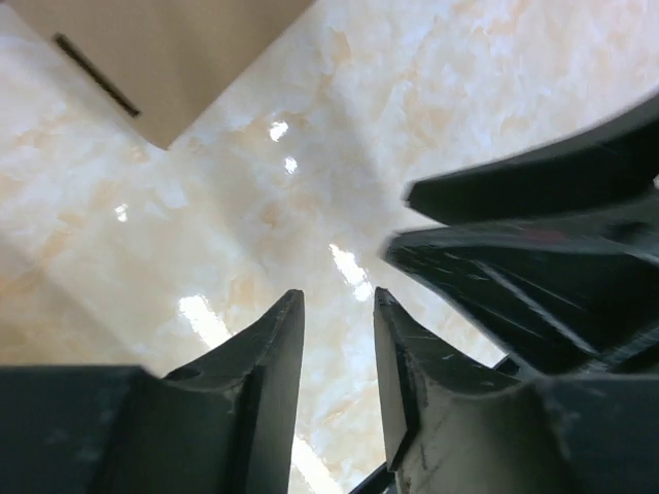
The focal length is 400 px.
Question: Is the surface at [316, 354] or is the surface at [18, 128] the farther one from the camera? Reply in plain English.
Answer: The surface at [316, 354] is farther.

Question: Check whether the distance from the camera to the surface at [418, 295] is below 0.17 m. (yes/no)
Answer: no

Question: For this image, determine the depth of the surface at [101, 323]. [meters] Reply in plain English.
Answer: Roughly 0.215 m.

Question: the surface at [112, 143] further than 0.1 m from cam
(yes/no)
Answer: yes

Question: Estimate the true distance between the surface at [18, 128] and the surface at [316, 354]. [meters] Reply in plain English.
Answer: The distance is about 0.205 m.

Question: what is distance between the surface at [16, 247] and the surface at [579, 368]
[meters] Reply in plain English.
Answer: Around 0.250 m.

